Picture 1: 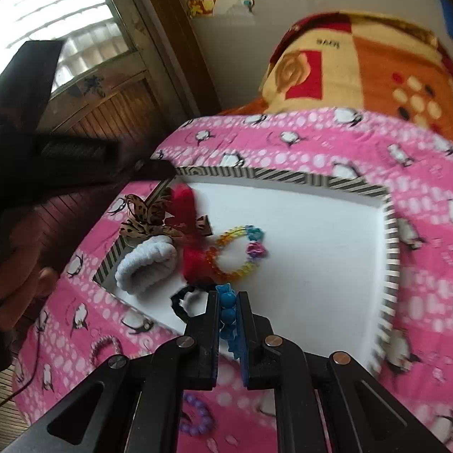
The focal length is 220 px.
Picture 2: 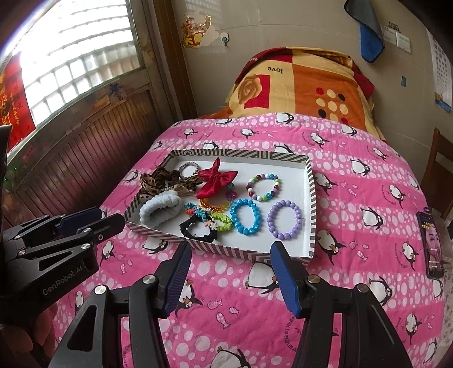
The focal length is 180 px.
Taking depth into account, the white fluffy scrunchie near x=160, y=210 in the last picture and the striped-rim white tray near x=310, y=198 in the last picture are 10.5 inches apart.
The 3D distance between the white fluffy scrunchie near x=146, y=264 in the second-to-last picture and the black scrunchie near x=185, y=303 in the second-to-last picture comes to 2.5 inches.
